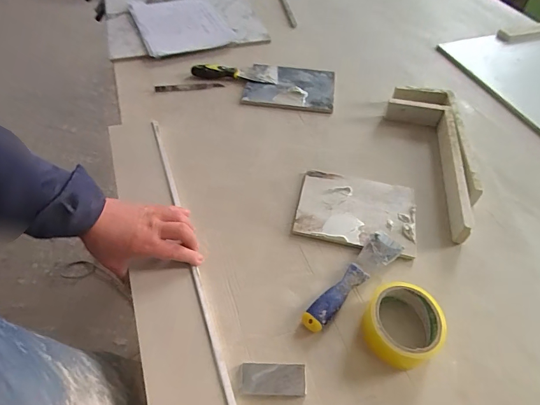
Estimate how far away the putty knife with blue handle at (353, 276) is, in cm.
52.2
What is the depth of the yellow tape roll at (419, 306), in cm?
46.5
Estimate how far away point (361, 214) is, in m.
0.594
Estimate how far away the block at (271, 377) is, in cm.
43.8
